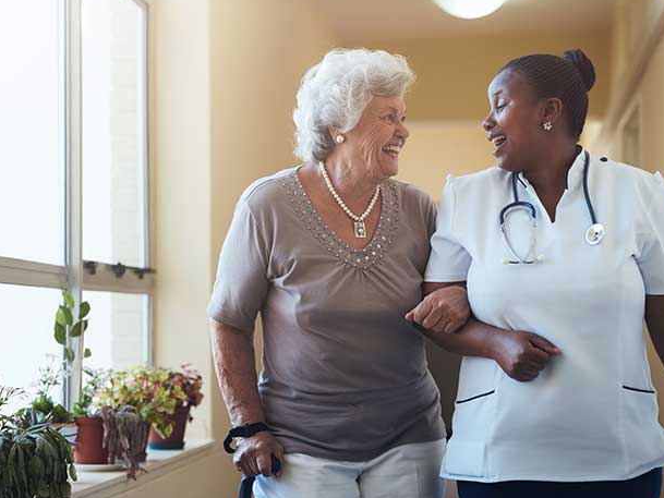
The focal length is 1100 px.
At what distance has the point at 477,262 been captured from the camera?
1.90 metres

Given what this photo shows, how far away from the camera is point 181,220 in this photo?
12.4 ft

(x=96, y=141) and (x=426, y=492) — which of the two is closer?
(x=426, y=492)

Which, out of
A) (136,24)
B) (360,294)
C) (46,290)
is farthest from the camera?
(136,24)

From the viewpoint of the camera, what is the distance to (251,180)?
4.42 meters

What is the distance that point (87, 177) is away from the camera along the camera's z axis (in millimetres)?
3273

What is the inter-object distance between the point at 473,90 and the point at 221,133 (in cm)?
416

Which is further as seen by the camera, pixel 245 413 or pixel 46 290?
pixel 46 290

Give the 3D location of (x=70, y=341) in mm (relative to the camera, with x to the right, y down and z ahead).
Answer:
(-706, 250, 2974)

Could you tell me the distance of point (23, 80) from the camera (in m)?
2.85

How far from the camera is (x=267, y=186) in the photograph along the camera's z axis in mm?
2260

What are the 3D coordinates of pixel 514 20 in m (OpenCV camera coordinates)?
(1.18, -1.49, 7.19)

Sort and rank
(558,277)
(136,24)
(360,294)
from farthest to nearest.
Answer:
(136,24) → (360,294) → (558,277)

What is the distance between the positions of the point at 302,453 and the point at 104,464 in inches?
36.0

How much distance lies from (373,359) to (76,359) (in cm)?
120

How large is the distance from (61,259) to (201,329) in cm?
77

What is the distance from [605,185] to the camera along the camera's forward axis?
188cm

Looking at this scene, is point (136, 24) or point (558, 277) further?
point (136, 24)

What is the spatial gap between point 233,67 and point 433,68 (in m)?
3.93

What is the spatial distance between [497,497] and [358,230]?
632 millimetres

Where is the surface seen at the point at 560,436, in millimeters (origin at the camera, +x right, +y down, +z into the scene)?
(377, 309, 1812)

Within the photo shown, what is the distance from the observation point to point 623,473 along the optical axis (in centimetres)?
179

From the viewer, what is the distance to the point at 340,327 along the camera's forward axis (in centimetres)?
215
